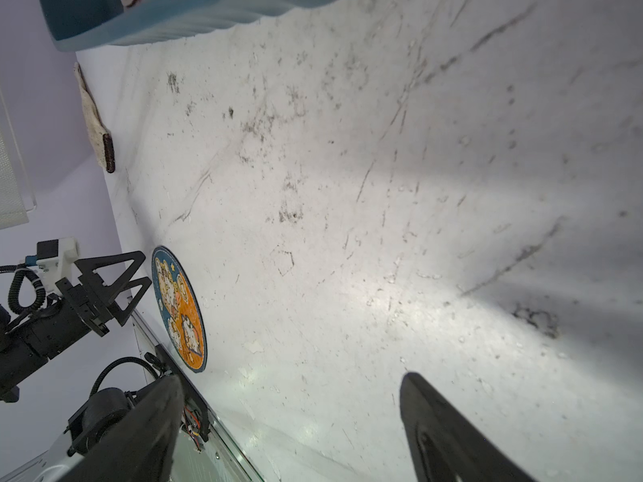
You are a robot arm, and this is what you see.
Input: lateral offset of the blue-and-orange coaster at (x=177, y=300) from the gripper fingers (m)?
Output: 0.162 m to the left.
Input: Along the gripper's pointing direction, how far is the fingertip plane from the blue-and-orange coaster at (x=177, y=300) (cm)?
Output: 24.4 cm.
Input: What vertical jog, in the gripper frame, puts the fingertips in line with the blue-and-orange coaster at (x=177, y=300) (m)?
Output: 0.160 m down.
